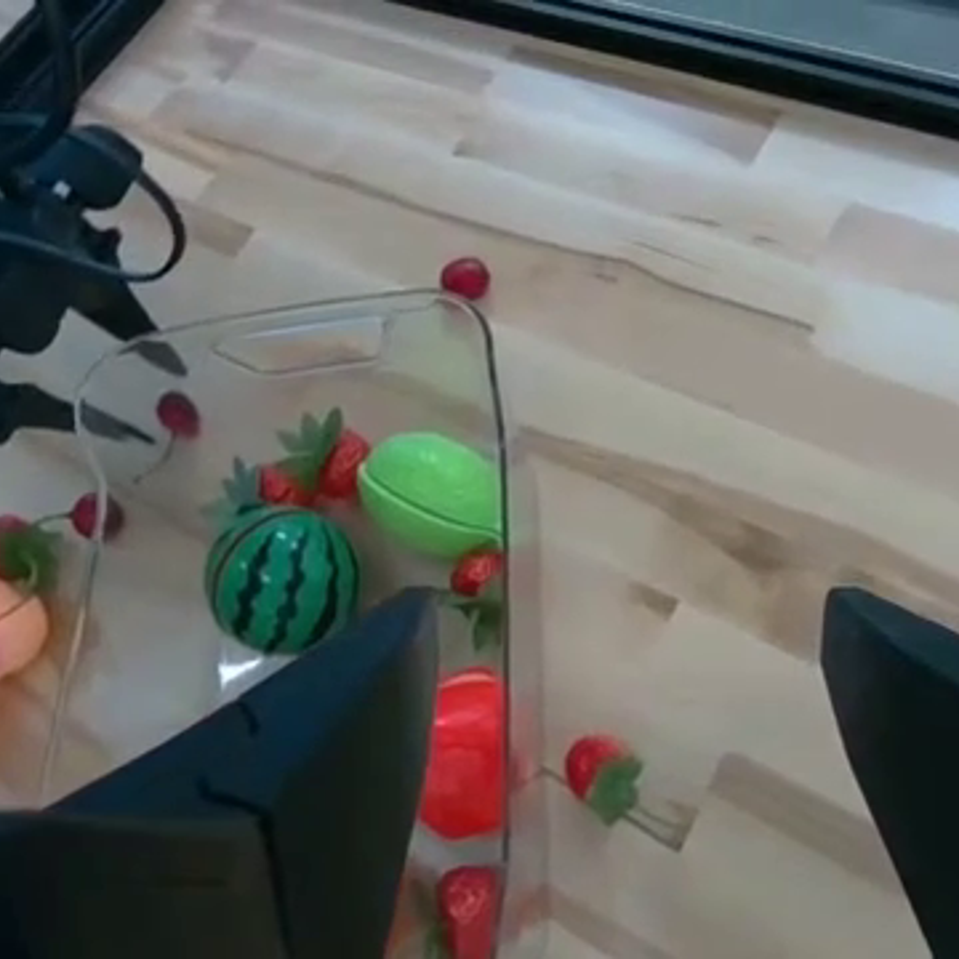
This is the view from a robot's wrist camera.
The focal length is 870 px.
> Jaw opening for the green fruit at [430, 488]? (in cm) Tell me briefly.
The green fruit at [430, 488] measures 6.0 centimeters across.
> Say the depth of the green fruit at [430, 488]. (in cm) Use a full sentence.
The range from the camera to the green fruit at [430, 488] is 36.0 centimeters.
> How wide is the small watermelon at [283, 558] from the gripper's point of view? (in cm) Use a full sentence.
The estimated width of the small watermelon at [283, 558] is 6.0 centimeters.
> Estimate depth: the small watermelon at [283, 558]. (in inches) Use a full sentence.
Measured from the camera, the small watermelon at [283, 558] is 13.6 inches away.
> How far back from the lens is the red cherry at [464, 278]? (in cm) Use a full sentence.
In camera coordinates, the red cherry at [464, 278] has a depth of 43.9 centimeters.
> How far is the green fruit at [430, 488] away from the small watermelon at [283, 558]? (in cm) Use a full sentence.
The distance separating the green fruit at [430, 488] and the small watermelon at [283, 558] is roughly 6.4 centimeters.
